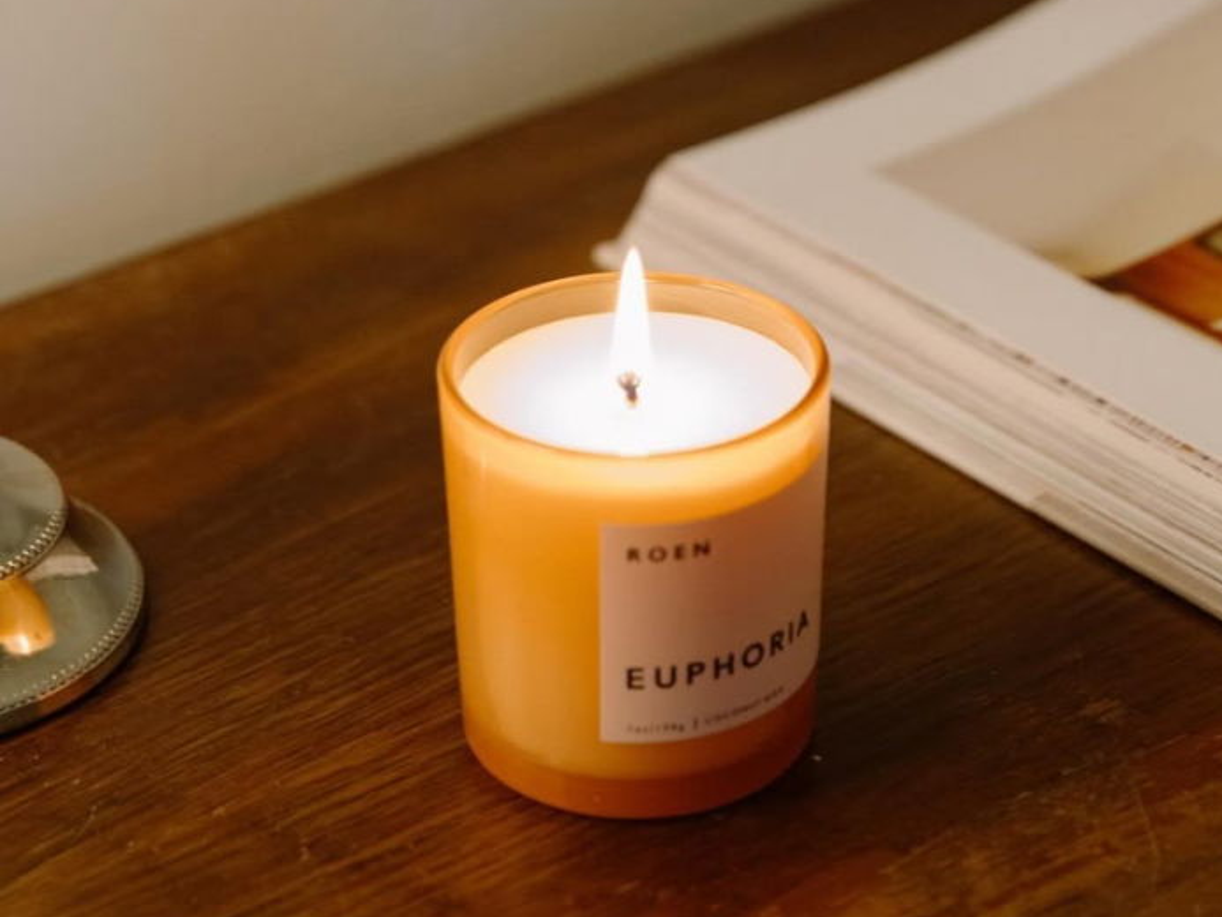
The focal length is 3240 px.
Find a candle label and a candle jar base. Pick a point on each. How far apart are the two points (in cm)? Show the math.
Candle label: at (711, 616), depth: about 65.0 cm
Candle jar base: at (649, 785), depth: about 67.5 cm
Gap across the image: about 4.0 cm
Depth gap = 67.5 - 65.0 = 2.5 cm
Straight-line distance = sqrt(gap across the image^2 + depth gap^2) = sqrt(4.0^2 + 2.5^2) = 4.7 cm
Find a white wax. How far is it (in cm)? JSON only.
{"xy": [672, 385], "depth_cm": 67.4}
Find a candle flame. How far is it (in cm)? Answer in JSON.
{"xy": [632, 327], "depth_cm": 66.3}
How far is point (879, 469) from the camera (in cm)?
79.5
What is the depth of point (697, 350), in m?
0.686
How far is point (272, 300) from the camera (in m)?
0.862
